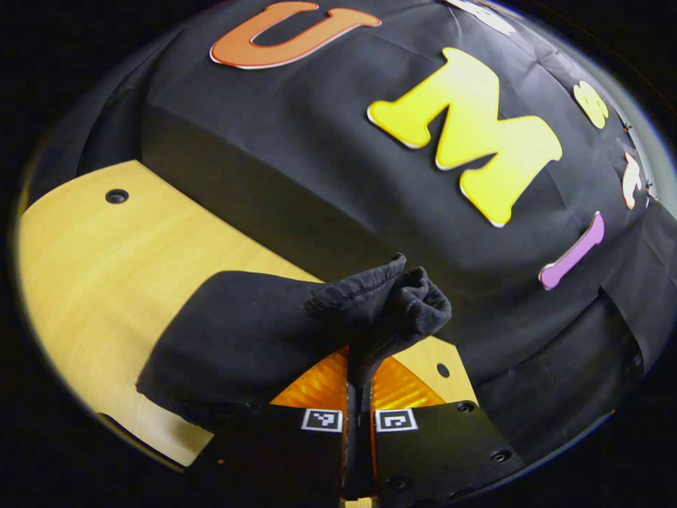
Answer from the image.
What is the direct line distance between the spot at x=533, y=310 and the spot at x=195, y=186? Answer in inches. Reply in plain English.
Taking depth into account, the spot at x=533, y=310 and the spot at x=195, y=186 are 31.5 in apart.
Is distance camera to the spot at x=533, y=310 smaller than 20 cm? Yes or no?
no
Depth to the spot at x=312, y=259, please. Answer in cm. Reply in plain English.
The z-distance from the camera to the spot at x=312, y=259 is 40.5 cm.
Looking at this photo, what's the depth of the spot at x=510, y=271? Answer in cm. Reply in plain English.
The spot at x=510, y=271 has a depth from the camera of 36.1 cm.
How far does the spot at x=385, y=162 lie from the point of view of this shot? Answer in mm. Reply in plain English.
The distance between the lens and the spot at x=385, y=162 is 300 mm.
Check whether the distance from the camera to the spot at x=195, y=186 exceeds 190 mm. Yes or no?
yes
